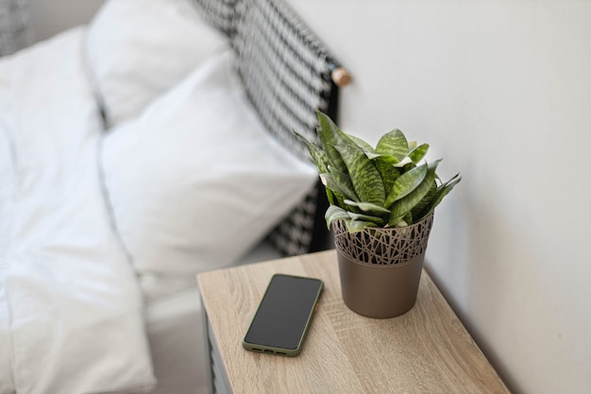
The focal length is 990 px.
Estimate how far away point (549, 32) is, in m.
1.167
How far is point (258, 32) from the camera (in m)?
2.049
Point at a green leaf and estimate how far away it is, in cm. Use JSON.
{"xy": [362, 173], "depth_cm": 131.1}
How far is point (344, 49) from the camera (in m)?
1.725
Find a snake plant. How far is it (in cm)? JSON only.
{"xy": [375, 178], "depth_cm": 131.4}
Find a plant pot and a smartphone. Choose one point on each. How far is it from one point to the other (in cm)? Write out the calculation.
Plant pot: at (381, 267), depth ≈ 133.5 cm
Smartphone: at (283, 316), depth ≈ 139.5 cm
Offset across the image ≈ 15.1 cm
Depth offset = 139.5 − 133.5 = 6.0 cm
Straight-line distance = √(offset across the image² + depth offset²) = √(15.1² + 6.0²) = 16.2 cm
